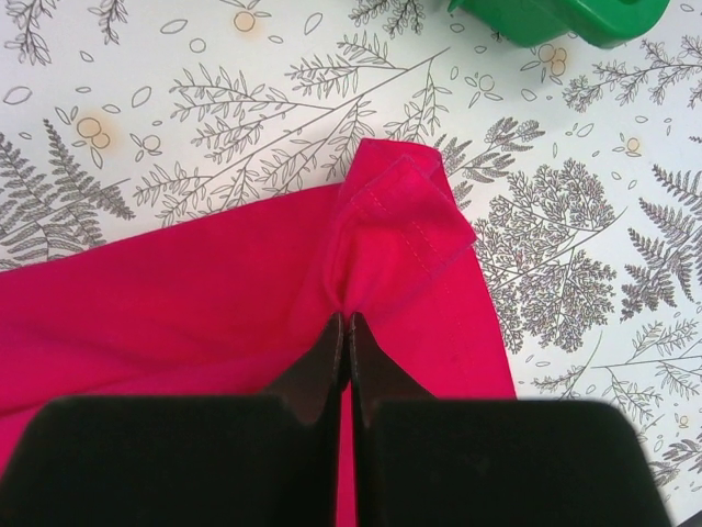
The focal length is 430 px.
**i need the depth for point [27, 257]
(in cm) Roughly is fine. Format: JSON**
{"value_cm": 18}

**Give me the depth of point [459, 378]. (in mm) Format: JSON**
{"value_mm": 218}

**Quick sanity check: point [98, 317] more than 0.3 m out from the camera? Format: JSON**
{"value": false}

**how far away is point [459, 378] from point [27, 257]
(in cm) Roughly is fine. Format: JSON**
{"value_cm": 20}

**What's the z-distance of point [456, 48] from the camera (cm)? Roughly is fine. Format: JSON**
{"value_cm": 20}

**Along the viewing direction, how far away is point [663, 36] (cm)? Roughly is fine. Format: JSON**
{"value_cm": 23}

